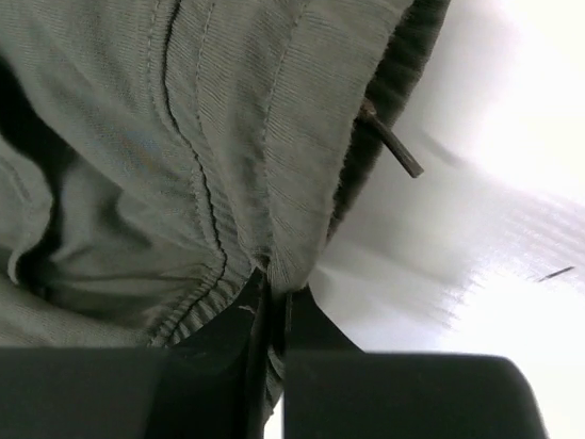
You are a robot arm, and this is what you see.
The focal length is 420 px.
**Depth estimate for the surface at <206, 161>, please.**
about 13.3 centimeters

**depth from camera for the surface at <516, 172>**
about 12.0 centimeters

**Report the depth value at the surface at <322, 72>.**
about 9.9 centimeters

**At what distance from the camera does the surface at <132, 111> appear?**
about 13.9 centimeters

